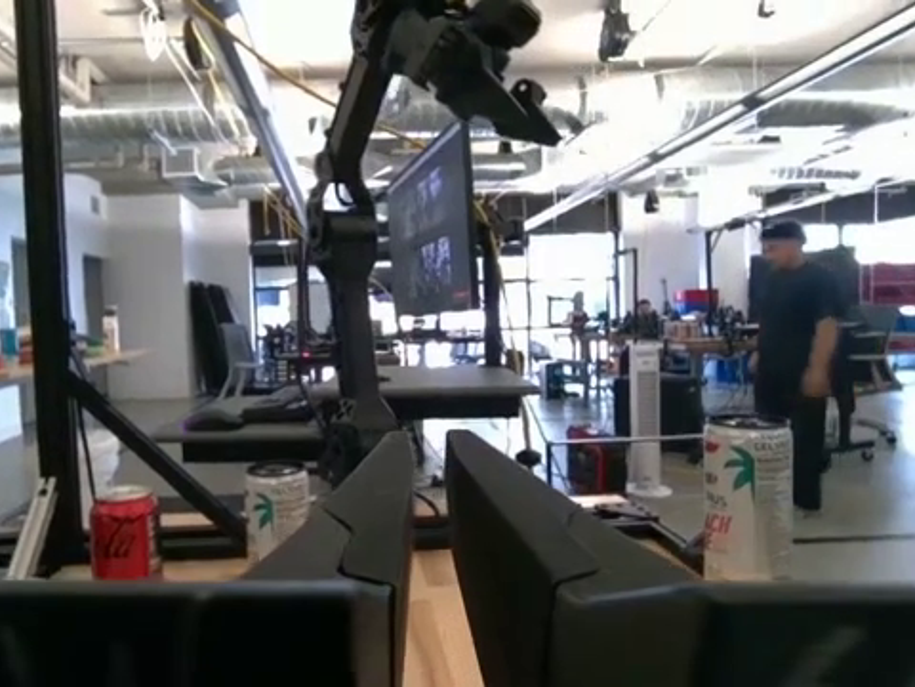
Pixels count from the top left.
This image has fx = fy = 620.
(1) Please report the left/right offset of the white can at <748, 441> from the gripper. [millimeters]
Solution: 256 to the right
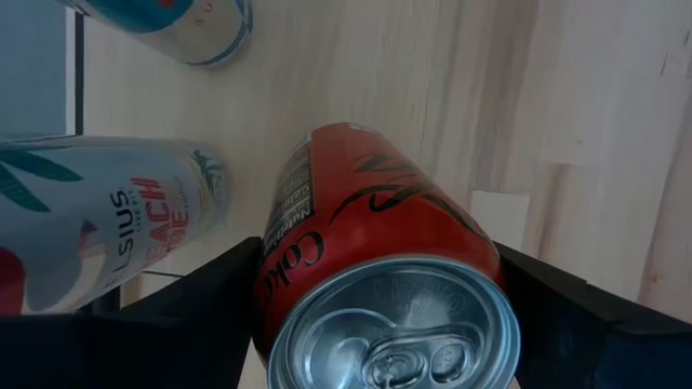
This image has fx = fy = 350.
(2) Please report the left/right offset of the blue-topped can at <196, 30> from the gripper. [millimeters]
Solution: 74 to the left
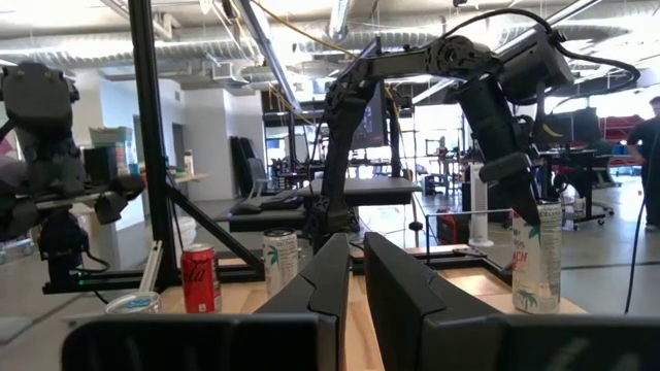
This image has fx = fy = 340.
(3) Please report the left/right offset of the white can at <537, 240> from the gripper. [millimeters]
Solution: 267 to the right
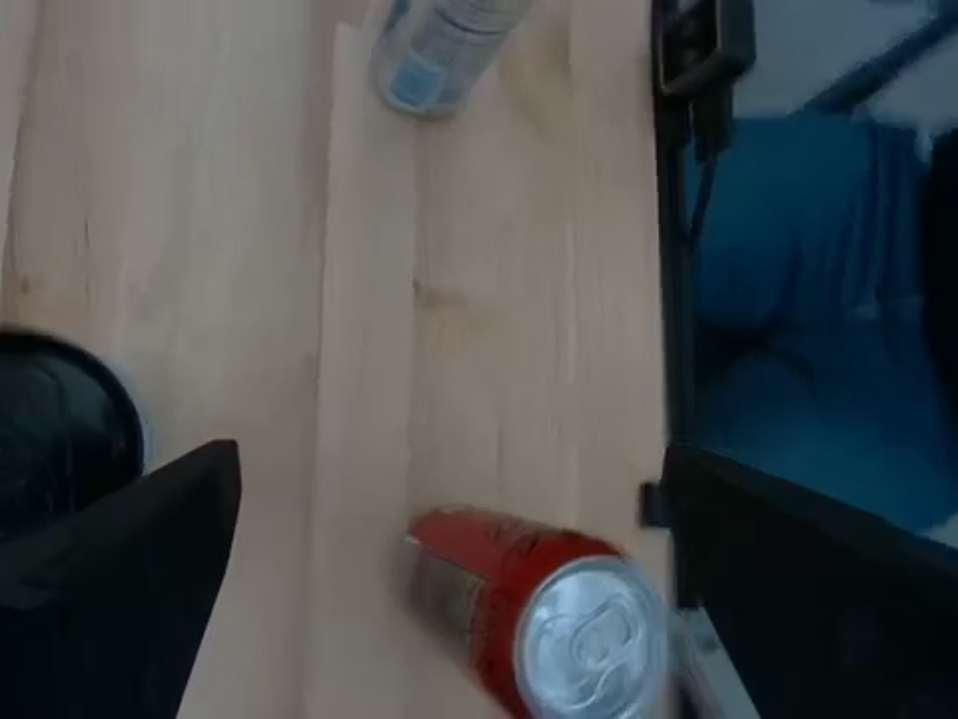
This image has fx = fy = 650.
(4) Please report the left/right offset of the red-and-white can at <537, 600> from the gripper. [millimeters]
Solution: 29 to the right
